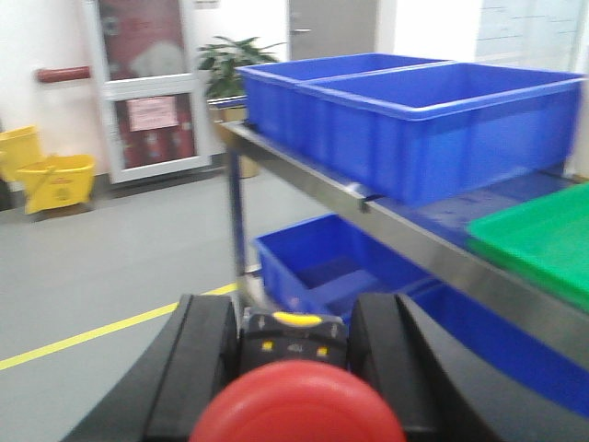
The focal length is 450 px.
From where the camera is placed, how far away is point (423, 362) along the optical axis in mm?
93

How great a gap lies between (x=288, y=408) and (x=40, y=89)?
3459 mm

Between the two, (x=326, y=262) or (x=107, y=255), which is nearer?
(x=326, y=262)

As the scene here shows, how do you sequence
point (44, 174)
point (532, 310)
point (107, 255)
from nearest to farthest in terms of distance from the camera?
point (532, 310) → point (107, 255) → point (44, 174)

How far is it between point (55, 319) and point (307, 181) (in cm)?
159.7

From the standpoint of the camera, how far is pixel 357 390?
0.251 feet

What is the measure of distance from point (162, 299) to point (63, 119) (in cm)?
174.5

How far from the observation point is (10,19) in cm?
281.2

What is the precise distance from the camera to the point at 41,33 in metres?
2.91

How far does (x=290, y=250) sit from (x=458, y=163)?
31.12 inches

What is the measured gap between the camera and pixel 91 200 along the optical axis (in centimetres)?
322.8

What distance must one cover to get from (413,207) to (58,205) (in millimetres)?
2836

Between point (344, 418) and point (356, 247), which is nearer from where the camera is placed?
point (344, 418)

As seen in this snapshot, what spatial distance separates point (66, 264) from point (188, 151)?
1.32 meters

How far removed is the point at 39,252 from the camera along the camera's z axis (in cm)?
256.2

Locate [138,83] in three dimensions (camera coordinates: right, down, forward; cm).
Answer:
(-104.8, -84.3, 308.9)

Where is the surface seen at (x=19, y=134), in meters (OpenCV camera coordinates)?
(-1.691, -0.452, 2.832)

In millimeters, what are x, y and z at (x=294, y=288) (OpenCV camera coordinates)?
(1, 211, 1183)

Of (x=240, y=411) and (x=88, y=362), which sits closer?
(x=240, y=411)

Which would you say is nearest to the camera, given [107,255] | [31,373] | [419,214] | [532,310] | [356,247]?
[532,310]

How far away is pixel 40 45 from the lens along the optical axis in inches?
115.21

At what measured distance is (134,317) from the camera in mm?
1966

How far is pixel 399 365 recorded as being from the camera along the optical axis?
0.305ft
